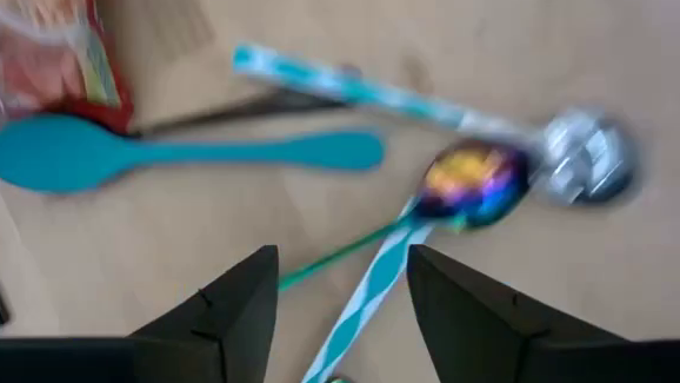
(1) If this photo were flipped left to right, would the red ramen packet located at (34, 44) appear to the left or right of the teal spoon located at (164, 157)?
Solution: right
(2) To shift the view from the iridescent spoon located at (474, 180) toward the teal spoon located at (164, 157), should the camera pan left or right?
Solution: left
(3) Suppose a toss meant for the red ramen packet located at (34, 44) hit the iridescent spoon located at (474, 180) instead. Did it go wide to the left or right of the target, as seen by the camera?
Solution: right
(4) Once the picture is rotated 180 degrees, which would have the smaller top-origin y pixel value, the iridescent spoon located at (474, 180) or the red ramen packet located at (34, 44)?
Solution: the iridescent spoon
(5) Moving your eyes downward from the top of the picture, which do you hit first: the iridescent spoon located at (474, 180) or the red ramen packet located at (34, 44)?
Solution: the red ramen packet
